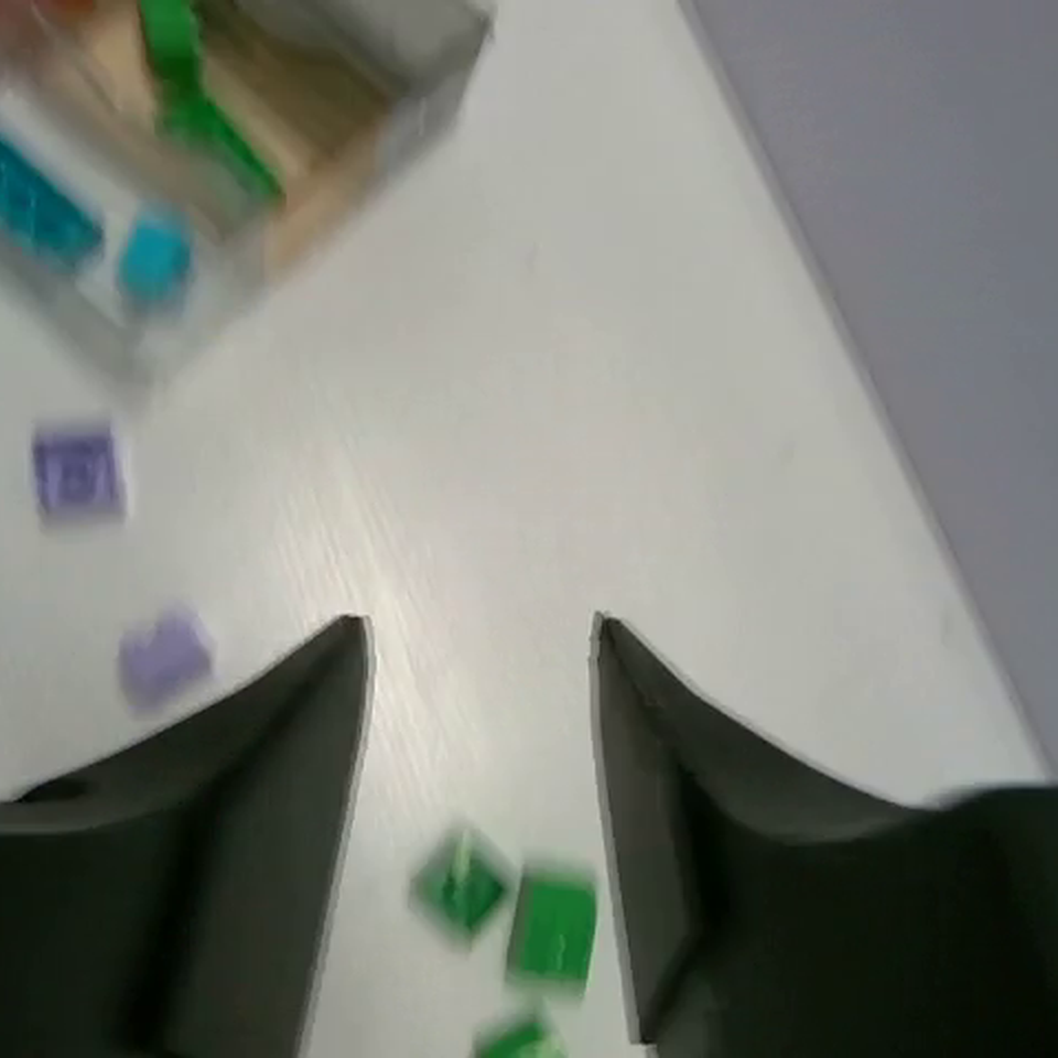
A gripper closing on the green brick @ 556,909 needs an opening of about 37 millimetres.
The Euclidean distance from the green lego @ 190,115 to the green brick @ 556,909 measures 408 millimetres.
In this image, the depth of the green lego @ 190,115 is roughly 413 millimetres.
